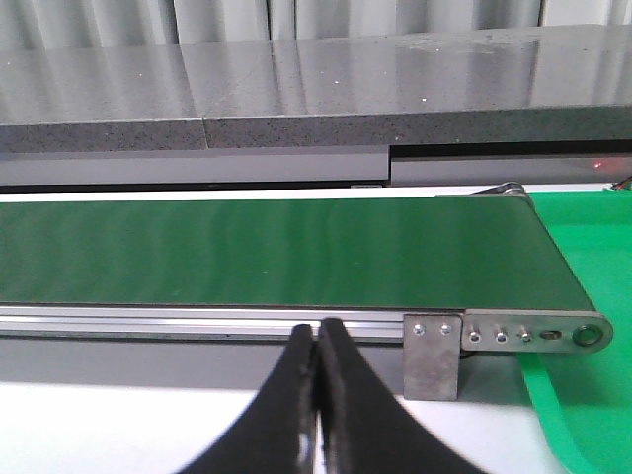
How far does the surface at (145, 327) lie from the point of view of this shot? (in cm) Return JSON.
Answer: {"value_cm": 31.4}
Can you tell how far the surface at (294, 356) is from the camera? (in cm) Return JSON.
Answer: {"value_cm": 9.4}
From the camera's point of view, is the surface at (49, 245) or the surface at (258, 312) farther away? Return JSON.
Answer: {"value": "surface at (49, 245)"}
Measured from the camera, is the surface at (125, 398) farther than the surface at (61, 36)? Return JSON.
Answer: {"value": false}
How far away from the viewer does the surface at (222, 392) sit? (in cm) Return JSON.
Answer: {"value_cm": 33.4}
